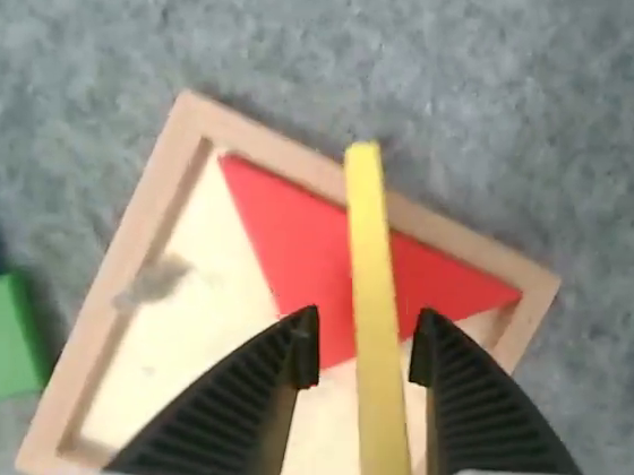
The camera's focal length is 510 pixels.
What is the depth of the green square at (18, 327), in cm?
14.5
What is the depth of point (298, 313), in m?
0.123
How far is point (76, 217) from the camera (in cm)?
14.6
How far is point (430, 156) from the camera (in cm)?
15.1
